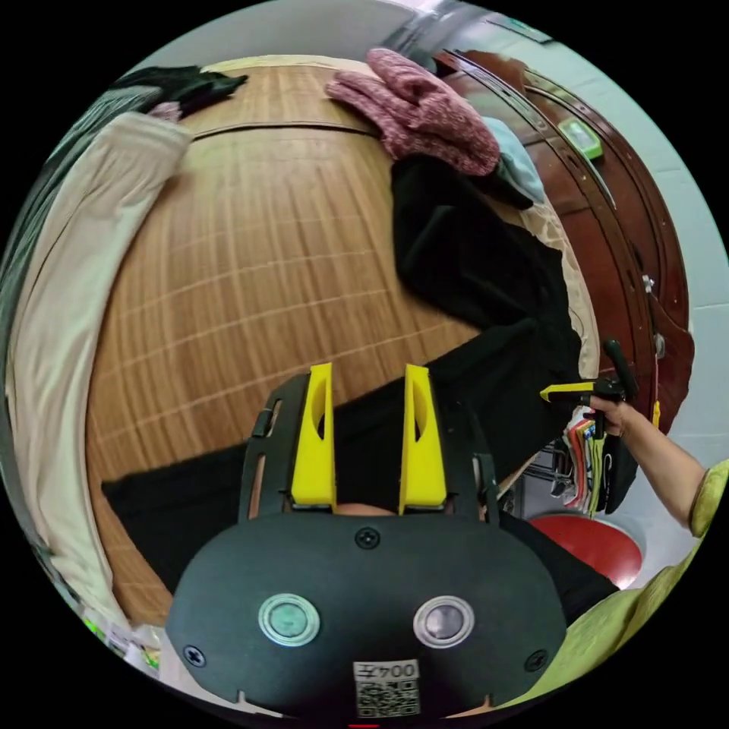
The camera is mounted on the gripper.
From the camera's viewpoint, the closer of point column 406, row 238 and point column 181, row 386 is point column 181, row 386.
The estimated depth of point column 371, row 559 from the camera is 0.041 meters.
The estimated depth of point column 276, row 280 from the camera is 0.213 meters.
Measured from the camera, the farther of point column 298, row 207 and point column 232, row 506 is point column 298, row 207.
